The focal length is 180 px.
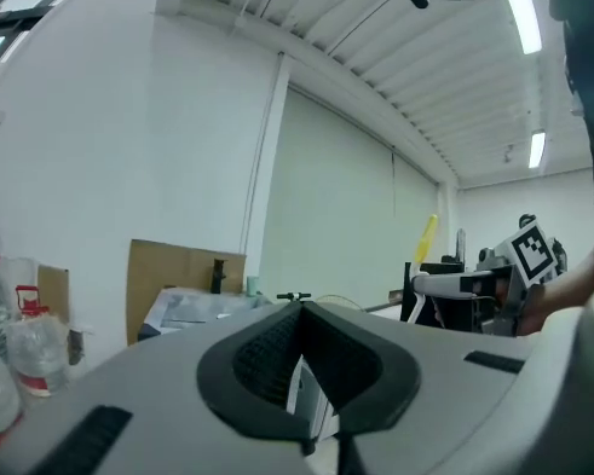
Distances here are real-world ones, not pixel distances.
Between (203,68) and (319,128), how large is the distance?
3.848ft

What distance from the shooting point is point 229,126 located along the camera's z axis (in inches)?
39.03

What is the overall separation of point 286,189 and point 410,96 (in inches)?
80.66

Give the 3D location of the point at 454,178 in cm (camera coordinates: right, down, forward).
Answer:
(384.3, -131.4, 345.2)

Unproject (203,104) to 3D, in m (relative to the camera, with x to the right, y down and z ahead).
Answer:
(-0.601, -0.823, 0.892)

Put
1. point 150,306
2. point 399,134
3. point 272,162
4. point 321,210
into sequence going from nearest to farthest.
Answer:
point 150,306 → point 272,162 → point 321,210 → point 399,134

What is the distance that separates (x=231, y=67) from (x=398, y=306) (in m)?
3.116

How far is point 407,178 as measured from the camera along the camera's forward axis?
2568 millimetres

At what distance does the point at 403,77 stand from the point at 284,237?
219.9 centimetres

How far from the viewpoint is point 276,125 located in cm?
113.4

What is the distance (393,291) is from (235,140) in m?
2.517

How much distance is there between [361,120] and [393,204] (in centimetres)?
121.2

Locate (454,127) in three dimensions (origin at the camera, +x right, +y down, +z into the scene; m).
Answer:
(2.483, -1.627, 1.980)

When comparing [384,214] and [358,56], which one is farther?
[384,214]

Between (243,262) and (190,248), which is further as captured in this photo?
(243,262)

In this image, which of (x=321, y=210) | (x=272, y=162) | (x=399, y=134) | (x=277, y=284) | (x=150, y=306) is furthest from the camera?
(x=399, y=134)

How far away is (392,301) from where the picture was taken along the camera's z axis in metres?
2.239

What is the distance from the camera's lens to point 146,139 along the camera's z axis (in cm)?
74.8

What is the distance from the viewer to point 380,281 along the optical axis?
213.0 cm

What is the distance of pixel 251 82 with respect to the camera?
104.4 centimetres

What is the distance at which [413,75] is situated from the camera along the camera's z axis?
133.3cm

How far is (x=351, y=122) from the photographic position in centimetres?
186.7
